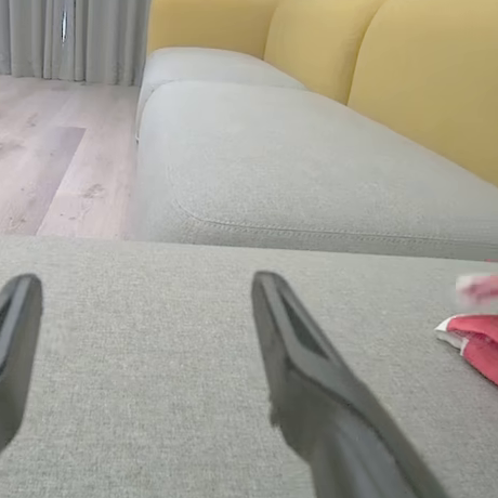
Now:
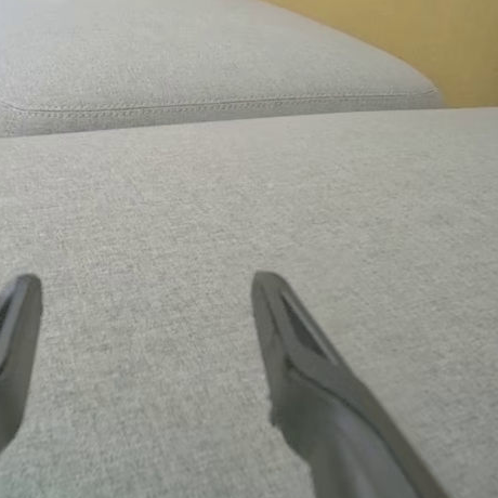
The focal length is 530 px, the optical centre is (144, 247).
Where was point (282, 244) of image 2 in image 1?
[383, 353]
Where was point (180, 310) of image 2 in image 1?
hidden
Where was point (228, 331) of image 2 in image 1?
hidden
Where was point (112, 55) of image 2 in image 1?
[274, 185]
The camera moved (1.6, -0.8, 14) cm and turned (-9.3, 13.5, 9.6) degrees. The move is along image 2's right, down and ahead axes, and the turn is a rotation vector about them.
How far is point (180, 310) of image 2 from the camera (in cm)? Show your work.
Same point in image 1: hidden, so can't triangulate
Depth: about 17.4 cm
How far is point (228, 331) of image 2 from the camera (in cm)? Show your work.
Same point in image 1: hidden, so can't triangulate
Depth: about 16.6 cm
